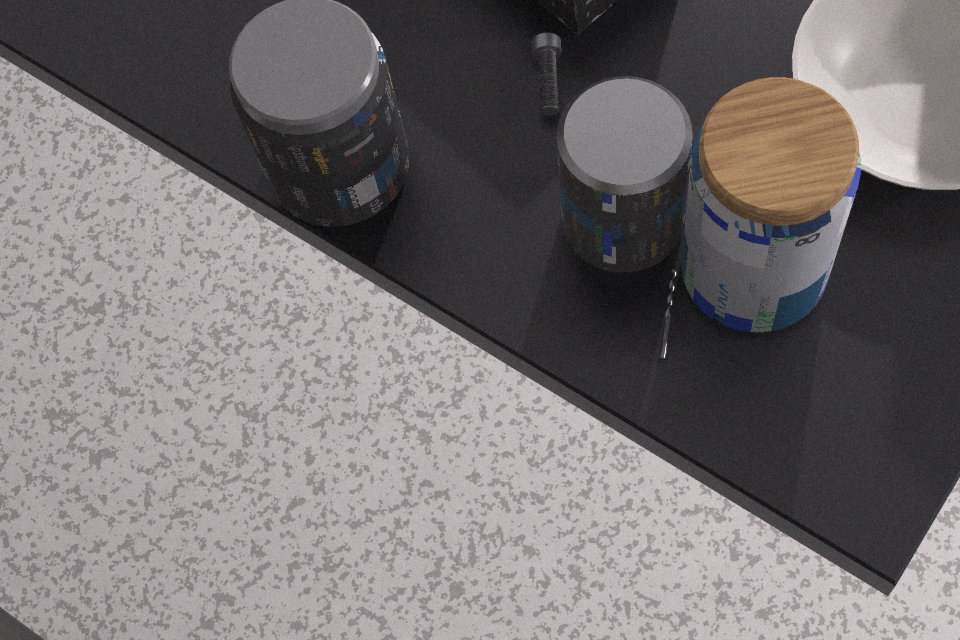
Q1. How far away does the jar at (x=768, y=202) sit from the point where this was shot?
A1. 761mm

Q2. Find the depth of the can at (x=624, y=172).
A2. 823mm

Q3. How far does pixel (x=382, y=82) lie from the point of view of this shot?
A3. 858mm

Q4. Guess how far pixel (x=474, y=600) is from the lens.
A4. 1602mm

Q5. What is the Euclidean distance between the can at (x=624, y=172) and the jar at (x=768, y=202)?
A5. 93mm

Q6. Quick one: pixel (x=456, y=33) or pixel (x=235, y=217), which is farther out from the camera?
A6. pixel (x=235, y=217)

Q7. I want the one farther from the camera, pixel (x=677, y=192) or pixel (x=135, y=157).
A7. pixel (x=135, y=157)

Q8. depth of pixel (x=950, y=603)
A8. 1561mm

